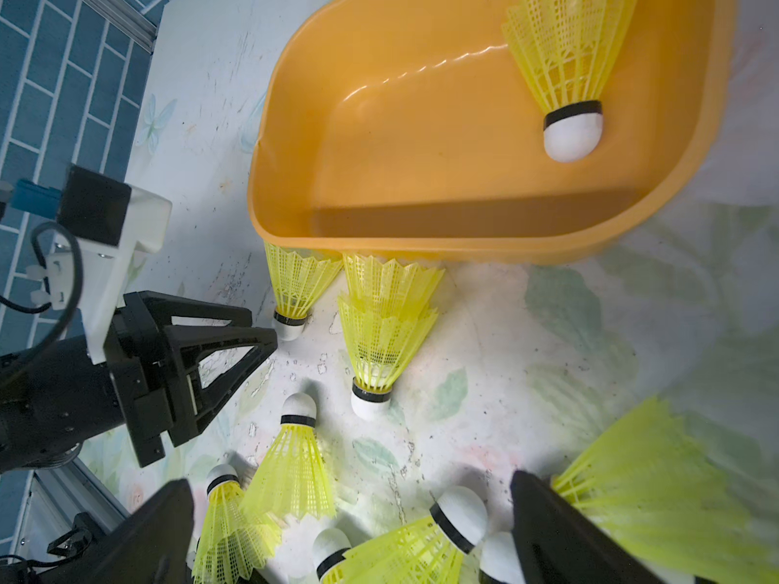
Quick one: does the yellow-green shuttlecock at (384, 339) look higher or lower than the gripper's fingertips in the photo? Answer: Higher.
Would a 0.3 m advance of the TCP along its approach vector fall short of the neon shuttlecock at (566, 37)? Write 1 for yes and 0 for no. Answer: 0
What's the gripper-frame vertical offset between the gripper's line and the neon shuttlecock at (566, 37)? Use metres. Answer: 0.124 m up.
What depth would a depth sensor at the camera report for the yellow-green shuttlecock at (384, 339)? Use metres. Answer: Approx. 0.190 m.
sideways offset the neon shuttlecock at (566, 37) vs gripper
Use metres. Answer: 0.109 m right.
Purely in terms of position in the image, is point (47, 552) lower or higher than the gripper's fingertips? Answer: Lower.
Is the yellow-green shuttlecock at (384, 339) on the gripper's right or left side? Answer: Right.
